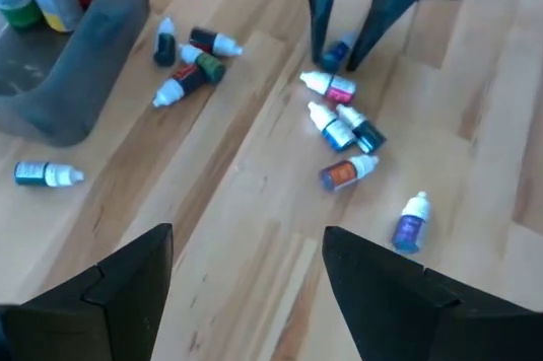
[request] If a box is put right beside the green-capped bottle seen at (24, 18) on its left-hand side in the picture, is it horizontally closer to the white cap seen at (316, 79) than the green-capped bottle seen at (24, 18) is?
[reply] no
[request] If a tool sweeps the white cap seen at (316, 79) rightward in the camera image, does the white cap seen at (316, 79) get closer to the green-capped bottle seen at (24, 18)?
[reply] no
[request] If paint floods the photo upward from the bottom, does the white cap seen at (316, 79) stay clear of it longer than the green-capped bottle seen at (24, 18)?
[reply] no
